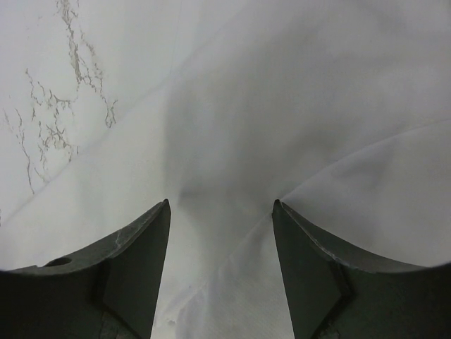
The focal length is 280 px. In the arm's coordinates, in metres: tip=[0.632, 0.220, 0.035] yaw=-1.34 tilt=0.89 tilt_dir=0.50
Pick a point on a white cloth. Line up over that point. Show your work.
White cloth: pixel (312, 105)
Going straight down, the gripper lands at: (229, 204)
Offset right in the image: about 0.048 m
Offset up in the image: about 0.055 m
Image right, in the arm's axes = (cos(yaw), sin(yaw)) = (cos(-1.34), sin(-1.34)) = (0.229, -0.973)
Image up, in the arm's axes = (-sin(yaw), cos(yaw)) = (0.973, 0.229)
Move = offset right * image right + offset up * image up = 0.048 * (0.229, -0.973) + 0.055 * (0.973, 0.229) = (0.065, -0.034) m
New position = tip + move = (0.632, 0.220) + (0.065, -0.034) = (0.697, 0.186) m
Length of the move = sqrt(0.065^2 + (-0.034)^2) = 0.073 m
Lined up already (within 0.02 m)? 0.073 >= 0.02, so no
